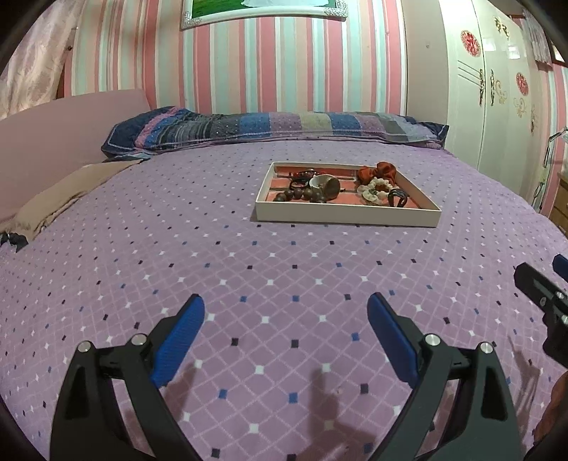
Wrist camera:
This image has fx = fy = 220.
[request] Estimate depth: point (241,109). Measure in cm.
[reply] 153.7cm
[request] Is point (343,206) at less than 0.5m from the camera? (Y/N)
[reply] Y
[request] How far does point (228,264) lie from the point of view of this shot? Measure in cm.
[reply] 26.0cm
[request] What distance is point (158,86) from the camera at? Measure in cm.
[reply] 136.2cm
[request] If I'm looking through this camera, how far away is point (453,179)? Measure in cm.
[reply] 56.9cm
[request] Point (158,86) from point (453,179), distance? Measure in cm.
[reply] 215.9cm
